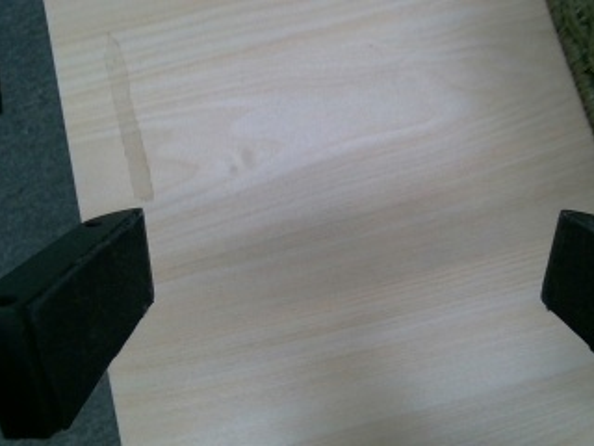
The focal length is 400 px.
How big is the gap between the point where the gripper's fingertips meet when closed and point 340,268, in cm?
7.4

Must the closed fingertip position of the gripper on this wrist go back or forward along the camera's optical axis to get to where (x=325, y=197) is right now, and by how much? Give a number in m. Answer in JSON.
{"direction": "forward", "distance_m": 0.077}

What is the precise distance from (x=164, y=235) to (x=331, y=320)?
87 millimetres

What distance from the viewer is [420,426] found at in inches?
6.70

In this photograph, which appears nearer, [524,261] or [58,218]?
[524,261]

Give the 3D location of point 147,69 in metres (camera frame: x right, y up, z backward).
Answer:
(-0.074, 0.076, -0.205)

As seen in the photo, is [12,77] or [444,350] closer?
[444,350]

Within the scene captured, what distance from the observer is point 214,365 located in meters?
0.182

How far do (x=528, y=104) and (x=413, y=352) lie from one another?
0.418ft

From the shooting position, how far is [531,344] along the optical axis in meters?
0.170

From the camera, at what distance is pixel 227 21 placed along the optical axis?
205 mm

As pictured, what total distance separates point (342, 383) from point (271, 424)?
1.40 inches

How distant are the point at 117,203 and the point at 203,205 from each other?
0.136 feet

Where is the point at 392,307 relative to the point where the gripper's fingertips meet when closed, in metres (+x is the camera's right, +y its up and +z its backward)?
(0.027, -0.036, -0.067)

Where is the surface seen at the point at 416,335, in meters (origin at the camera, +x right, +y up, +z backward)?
(0.053, -0.050, -0.175)

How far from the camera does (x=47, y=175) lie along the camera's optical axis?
907 mm

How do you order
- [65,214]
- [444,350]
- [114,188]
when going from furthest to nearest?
[65,214], [114,188], [444,350]

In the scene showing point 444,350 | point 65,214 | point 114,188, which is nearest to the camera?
point 444,350

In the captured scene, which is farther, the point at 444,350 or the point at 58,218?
the point at 58,218

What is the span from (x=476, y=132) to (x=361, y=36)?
0.073 meters

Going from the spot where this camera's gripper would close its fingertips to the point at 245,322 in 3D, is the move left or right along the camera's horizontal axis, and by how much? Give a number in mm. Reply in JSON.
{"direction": "left", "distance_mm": 39}

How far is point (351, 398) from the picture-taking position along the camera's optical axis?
17.4 cm

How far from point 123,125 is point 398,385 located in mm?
178

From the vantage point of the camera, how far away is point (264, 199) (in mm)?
190

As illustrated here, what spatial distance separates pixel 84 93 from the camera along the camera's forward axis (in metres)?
0.206

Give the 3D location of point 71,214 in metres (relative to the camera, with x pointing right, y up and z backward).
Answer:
(-0.482, 0.018, -0.888)

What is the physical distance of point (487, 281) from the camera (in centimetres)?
17.5
